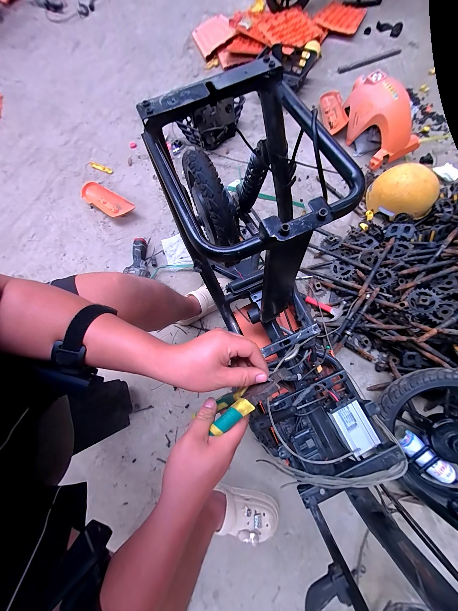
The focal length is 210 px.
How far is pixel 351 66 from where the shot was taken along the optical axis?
137.8 centimetres

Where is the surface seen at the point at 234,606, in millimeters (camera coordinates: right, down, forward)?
(15, 907, 627)

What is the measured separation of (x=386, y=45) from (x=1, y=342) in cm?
256.8

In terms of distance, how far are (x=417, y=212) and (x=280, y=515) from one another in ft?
4.190

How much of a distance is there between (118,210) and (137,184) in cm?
17.1

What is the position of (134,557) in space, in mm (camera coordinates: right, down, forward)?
(-94, 252, 208)

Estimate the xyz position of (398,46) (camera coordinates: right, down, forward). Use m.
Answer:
(1.155, -1.768, 1.423)

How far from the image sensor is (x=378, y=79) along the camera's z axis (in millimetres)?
948

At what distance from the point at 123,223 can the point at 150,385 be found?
2.523ft

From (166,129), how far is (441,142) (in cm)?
143.2

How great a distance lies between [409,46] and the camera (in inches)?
55.75

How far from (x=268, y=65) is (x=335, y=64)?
180.7cm

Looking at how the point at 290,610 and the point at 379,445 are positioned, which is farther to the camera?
the point at 290,610

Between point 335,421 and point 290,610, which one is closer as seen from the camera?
point 335,421

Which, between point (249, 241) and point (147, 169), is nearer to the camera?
point (249, 241)

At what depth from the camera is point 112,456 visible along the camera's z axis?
755mm

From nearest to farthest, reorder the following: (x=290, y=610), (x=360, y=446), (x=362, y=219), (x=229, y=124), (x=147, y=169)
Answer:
(x=229, y=124) → (x=360, y=446) → (x=290, y=610) → (x=362, y=219) → (x=147, y=169)

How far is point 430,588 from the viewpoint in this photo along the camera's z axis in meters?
0.266

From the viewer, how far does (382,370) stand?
2.482 ft

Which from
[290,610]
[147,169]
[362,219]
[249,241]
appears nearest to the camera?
[249,241]

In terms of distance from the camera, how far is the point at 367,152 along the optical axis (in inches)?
42.31

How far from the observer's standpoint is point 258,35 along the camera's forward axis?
4.507ft

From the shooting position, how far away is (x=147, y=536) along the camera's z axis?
21.6 cm
